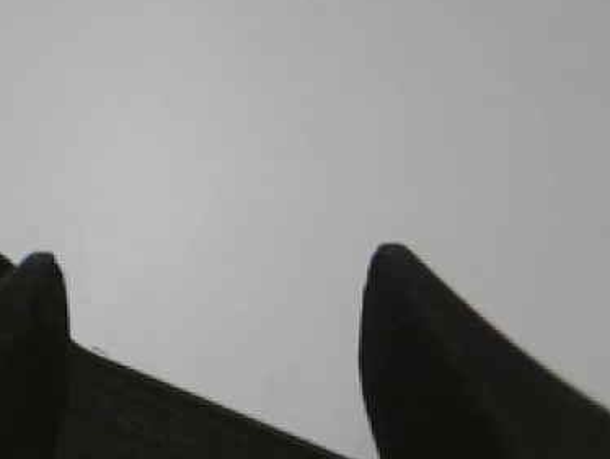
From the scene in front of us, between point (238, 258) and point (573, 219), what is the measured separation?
0.139 m

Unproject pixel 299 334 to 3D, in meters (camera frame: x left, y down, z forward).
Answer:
(0.003, 0.041, 0.322)

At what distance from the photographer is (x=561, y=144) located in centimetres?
35.9

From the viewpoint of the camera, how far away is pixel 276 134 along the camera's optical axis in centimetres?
35.2

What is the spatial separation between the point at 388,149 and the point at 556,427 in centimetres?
27.9

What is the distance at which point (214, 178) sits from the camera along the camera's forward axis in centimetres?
34.3

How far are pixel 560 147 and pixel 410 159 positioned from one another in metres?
0.065

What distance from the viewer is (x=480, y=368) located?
0.089m

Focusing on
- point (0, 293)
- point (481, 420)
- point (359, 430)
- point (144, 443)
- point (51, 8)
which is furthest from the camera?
point (144, 443)

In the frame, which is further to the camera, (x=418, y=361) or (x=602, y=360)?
(x=602, y=360)

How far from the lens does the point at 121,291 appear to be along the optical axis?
324mm

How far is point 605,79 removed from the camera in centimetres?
37.2

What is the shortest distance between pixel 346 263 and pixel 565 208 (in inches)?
3.73

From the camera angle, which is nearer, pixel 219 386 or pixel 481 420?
pixel 481 420

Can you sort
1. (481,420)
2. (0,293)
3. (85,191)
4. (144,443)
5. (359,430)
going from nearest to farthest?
(481,420), (0,293), (359,430), (85,191), (144,443)

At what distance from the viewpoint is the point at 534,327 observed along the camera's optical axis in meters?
0.329

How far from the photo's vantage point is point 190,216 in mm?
337

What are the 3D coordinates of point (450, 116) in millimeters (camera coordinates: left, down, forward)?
(-65, -50, 361)

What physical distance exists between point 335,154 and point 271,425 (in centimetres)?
11.6

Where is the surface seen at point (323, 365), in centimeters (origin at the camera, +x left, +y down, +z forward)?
(-0.7, 5.2, 31.9)

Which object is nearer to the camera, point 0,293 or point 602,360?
point 0,293

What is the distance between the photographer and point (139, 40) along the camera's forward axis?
0.366 metres

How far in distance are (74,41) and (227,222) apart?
118mm
